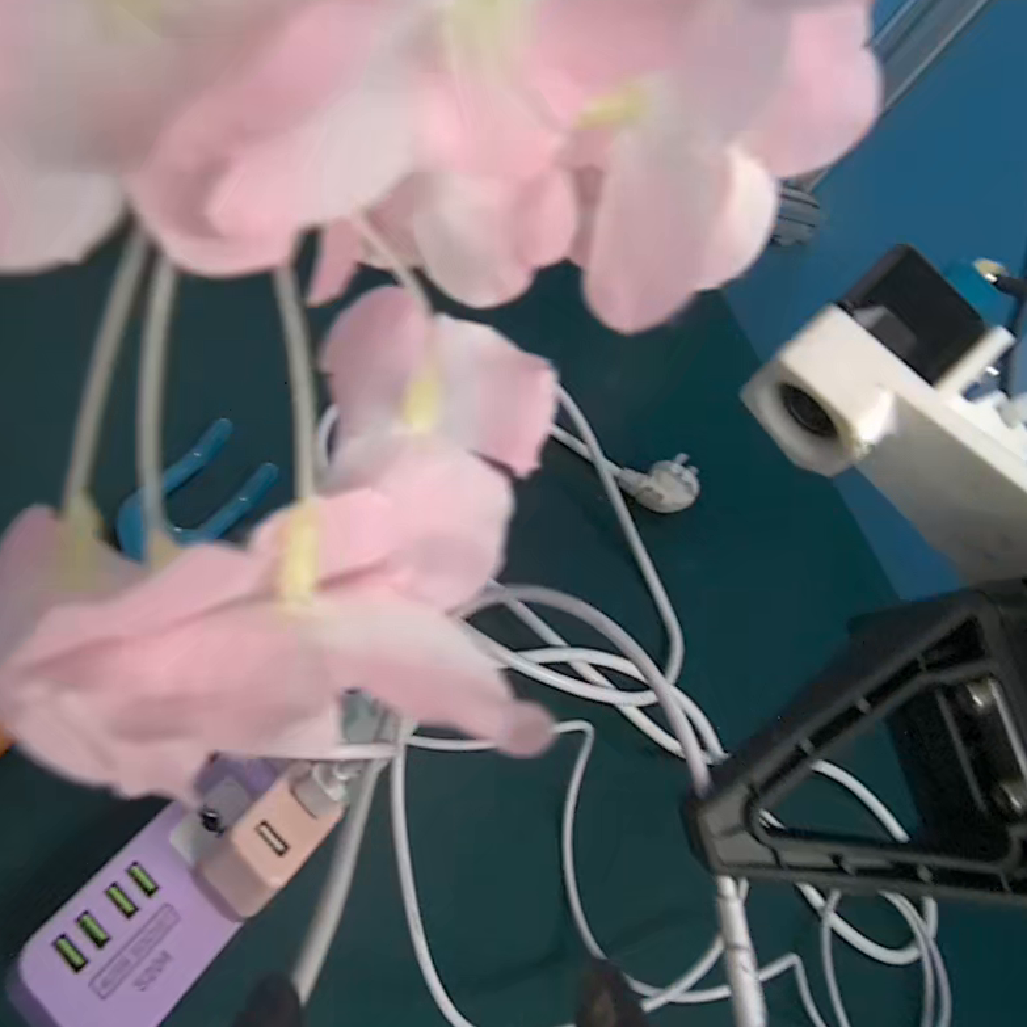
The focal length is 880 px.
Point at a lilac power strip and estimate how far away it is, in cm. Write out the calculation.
Location: (135, 934)
Opposite edges: (80, 889), (184, 994)
Span in pixels = √((184 - 80)² + (994 - 889)²) = 148 px
Physical span ≈ 4.8 cm
Distance = focal length × physical span / span in pixels = 880 × 4.8 / 148 = 28.5 cm
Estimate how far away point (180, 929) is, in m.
0.303
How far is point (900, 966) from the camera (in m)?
0.493
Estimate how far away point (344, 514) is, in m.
0.084
